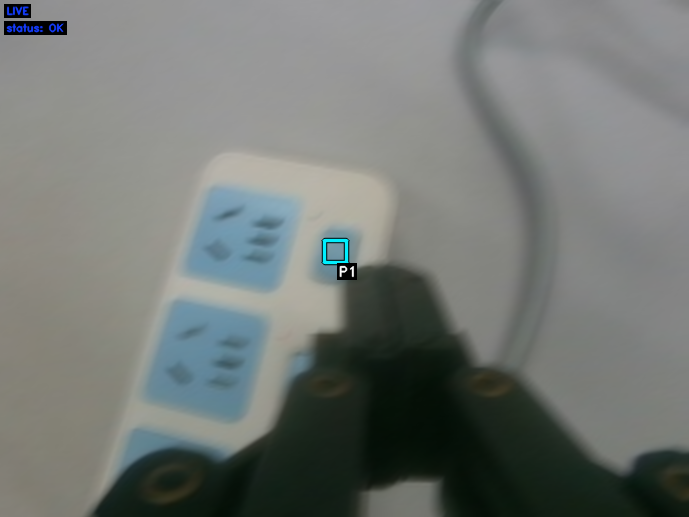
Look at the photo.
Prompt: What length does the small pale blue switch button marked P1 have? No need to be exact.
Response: ~2 centimetres

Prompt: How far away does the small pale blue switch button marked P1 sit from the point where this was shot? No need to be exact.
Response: ~16 centimetres

